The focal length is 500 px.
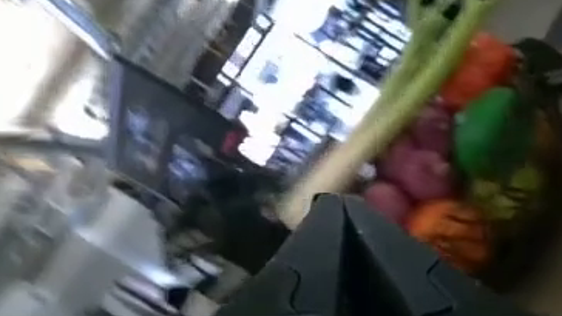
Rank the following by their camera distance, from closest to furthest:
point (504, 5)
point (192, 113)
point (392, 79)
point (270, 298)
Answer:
point (270, 298) < point (392, 79) < point (192, 113) < point (504, 5)

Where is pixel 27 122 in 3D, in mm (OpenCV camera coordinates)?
(-2306, -327, 4602)

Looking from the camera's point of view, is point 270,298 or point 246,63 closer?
point 270,298

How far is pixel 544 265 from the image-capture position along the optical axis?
0.442 meters

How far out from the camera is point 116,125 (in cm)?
132.2

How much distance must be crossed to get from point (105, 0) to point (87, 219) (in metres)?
2.430

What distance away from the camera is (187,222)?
620 millimetres

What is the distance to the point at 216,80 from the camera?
5.198 meters

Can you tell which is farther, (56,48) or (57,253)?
(57,253)

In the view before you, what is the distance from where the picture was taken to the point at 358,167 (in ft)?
1.683

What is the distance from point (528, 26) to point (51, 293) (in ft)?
17.031

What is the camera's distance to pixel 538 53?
66.9 cm

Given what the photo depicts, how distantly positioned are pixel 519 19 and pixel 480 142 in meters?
3.589

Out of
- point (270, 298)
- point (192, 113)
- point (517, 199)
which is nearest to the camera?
point (270, 298)

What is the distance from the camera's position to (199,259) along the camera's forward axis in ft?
1.986

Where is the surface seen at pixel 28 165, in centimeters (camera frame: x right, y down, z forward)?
(-239.3, 6.9, 482.7)

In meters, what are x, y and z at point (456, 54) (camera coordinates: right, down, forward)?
(0.163, -0.096, 0.454)

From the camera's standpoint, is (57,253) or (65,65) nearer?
(65,65)

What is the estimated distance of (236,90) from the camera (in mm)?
5205

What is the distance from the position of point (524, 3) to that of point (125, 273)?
15.905 ft

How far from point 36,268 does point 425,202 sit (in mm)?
5727

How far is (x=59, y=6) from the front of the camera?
12.698ft

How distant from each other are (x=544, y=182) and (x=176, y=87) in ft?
2.938
